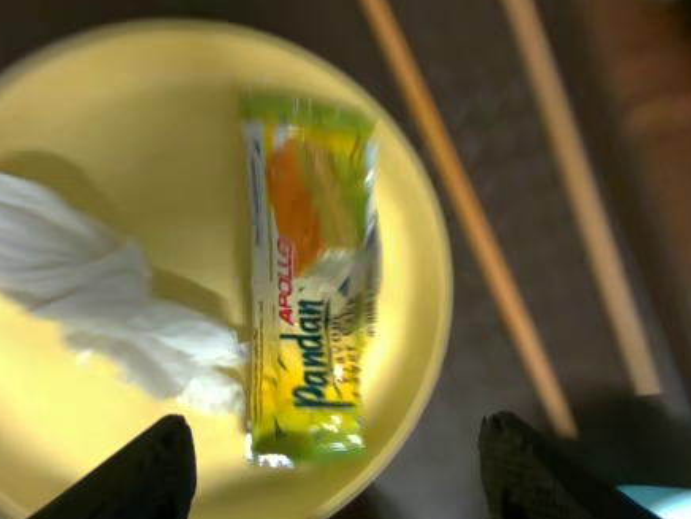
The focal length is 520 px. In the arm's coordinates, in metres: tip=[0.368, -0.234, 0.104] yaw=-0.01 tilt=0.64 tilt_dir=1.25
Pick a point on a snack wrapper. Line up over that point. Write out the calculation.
Snack wrapper: pixel (309, 145)
Spot straight below the gripper: (273, 389)
Offset right in the image ≈ 0.011 m
Offset up in the image ≈ 0.091 m
Image right, in the arm's axes = (cos(yaw), sin(yaw)) = (cos(-0.01), sin(-0.01)) = (1.000, -0.010)
Image up, in the arm's axes = (-sin(yaw), cos(yaw)) = (0.010, 1.000)
Move = offset right * image right + offset up * image up = 0.011 * (1.000, -0.010) + 0.091 * (0.010, 1.000) = (0.012, 0.091) m
Goal = tip + move = (0.368, -0.234) + (0.012, 0.091) = (0.380, -0.143) m
Distance to move = sqrt(0.012^2 + 0.091^2) = 0.092 m
Lined up to begin with (within 0.02 m)? 0.092 >= 0.02, so no
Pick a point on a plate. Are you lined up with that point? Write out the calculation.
Plate: pixel (105, 121)
Spot straight below the gripper: (273, 389)
Offset right in the image ≈ -0.064 m
Offset up in the image ≈ 0.096 m
Image right, in the arm's axes = (cos(yaw), sin(yaw)) = (cos(-0.01), sin(-0.01)) = (1.000, -0.010)
Image up, in the arm's axes = (-sin(yaw), cos(yaw)) = (0.010, 1.000)
Move = offset right * image right + offset up * image up = -0.064 * (1.000, -0.010) + 0.096 * (0.010, 1.000) = (-0.063, 0.097) m
Goal = tip + move = (0.368, -0.234) + (-0.063, 0.097) = (0.305, -0.137) m
Distance to move = sqrt((-0.063)^2 + 0.097^2) = 0.116 m
Lined up (within 0.02 m)? 0.116 >= 0.02, so no
